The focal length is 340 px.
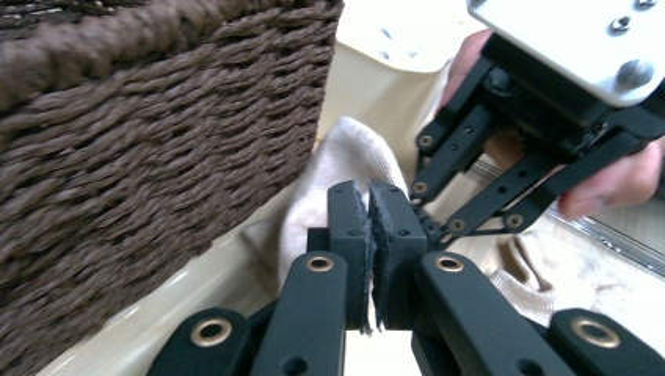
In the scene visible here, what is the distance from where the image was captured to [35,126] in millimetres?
73

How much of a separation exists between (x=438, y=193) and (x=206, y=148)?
0.110 m

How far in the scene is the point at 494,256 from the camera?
203mm

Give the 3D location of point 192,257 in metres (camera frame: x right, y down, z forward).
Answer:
(-0.066, 0.033, 0.161)

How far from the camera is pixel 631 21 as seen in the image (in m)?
0.094

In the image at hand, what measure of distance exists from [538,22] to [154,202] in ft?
0.482

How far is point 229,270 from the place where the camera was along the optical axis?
0.544 feet

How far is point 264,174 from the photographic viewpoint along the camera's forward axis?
17.5cm

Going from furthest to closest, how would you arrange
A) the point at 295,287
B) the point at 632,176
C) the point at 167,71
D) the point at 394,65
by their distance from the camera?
the point at 394,65, the point at 632,176, the point at 167,71, the point at 295,287

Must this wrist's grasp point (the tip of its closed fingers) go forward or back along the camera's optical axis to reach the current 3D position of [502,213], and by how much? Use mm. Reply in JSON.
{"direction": "forward", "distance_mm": 35}

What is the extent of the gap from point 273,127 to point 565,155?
0.408 ft

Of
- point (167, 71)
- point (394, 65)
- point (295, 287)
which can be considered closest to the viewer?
point (295, 287)

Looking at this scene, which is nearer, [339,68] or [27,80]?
[27,80]

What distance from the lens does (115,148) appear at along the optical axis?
0.303ft

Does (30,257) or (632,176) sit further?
(632,176)

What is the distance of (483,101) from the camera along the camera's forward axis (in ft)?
0.521

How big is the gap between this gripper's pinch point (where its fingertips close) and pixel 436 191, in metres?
0.068

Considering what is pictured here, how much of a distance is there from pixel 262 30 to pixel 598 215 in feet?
0.851

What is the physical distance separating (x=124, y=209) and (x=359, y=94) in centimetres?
13.1

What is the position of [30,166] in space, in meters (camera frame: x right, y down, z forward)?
(-0.069, -0.005, 0.078)

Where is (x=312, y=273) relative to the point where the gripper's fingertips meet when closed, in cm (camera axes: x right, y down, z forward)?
(-1.4, 1.0, -4.5)

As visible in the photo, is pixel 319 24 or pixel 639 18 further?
pixel 319 24

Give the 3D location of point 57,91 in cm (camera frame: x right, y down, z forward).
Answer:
(-5.9, -2.1, 7.3)

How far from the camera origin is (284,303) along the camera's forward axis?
6.0 cm

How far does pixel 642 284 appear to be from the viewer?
20.7 cm

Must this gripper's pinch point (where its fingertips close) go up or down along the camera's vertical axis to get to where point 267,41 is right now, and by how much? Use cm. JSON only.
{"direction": "up", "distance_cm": 5.8}

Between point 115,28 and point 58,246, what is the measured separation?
72 millimetres
